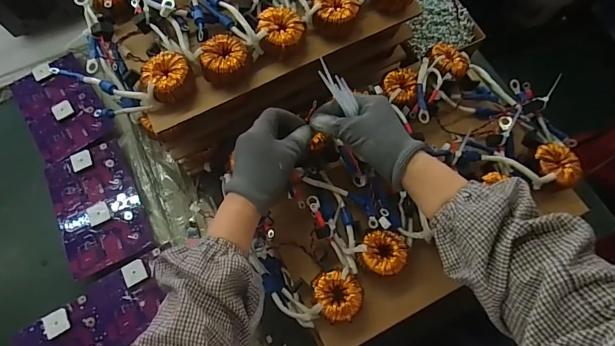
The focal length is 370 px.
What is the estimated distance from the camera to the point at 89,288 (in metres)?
0.551

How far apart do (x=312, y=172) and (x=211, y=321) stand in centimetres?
24.2

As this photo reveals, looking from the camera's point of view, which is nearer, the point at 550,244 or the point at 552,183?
the point at 550,244

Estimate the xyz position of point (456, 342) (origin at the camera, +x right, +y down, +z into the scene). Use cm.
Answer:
(21.8, 24.8, 59.3)

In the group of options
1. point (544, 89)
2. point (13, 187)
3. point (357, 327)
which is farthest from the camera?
point (544, 89)

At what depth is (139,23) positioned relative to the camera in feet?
1.491

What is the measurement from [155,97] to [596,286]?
0.451m

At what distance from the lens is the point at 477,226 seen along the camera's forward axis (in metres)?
0.335

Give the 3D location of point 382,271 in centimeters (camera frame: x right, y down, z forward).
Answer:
(8.7, 11.5, 46.0)

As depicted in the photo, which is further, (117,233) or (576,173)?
(117,233)

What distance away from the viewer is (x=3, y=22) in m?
0.661

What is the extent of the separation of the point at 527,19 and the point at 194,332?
73.18 inches

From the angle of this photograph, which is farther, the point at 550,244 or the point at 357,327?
the point at 357,327

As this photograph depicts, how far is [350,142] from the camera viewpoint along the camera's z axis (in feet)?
1.361

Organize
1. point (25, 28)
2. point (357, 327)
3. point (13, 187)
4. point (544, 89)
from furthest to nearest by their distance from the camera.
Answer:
point (544, 89) > point (25, 28) > point (13, 187) > point (357, 327)

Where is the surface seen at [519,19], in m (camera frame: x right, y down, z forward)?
(0.919, -0.671, 1.667)

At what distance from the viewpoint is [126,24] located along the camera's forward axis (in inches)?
19.50

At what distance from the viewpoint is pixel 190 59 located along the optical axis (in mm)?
457

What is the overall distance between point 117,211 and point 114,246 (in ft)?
0.172

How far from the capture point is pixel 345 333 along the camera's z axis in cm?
47.9

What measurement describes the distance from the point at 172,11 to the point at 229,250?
31.2 cm

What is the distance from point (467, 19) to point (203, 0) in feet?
1.547

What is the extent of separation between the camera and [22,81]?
64.5 centimetres
